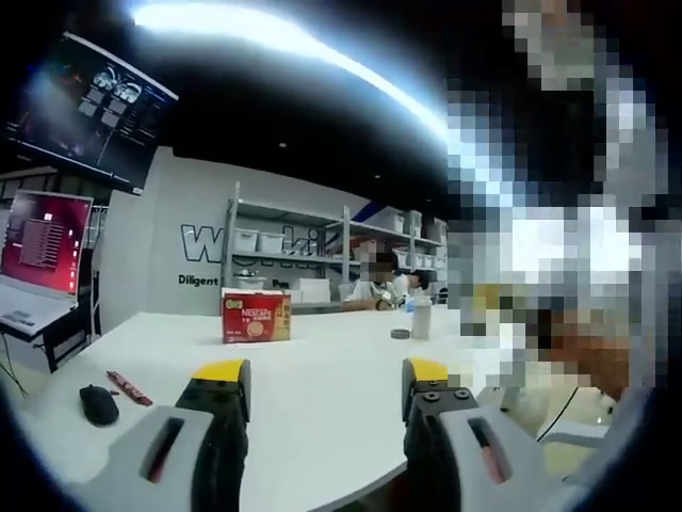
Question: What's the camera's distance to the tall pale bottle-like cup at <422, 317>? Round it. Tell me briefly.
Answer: 0.8 m, roughly.

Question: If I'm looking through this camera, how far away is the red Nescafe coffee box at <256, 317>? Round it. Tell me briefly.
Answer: It's about 0.7 m away.

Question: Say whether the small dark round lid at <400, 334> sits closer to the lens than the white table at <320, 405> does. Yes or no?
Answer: no

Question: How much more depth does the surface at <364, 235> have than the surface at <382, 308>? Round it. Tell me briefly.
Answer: Roughly 2.1 m.

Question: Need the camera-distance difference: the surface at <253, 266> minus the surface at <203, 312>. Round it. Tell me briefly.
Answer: It's 0.4 m farther away.

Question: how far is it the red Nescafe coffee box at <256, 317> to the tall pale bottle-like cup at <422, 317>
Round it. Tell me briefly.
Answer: The distance is about 0.6 m.

